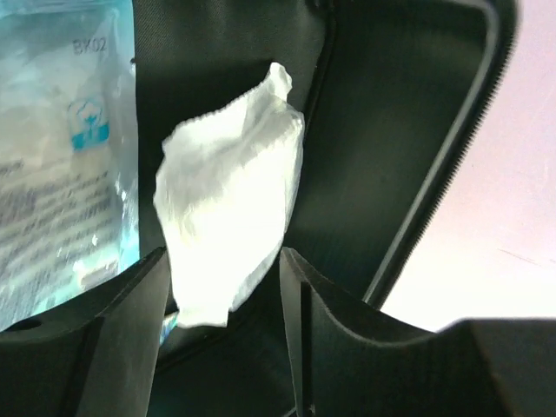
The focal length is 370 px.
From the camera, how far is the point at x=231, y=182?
About 14.5 cm
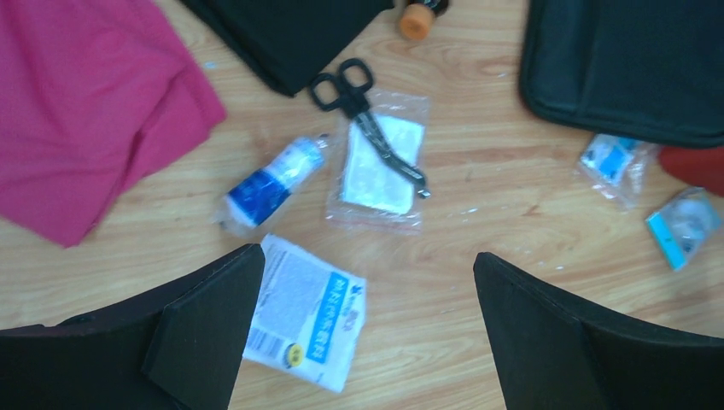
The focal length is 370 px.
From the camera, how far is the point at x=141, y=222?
About 27.9 cm
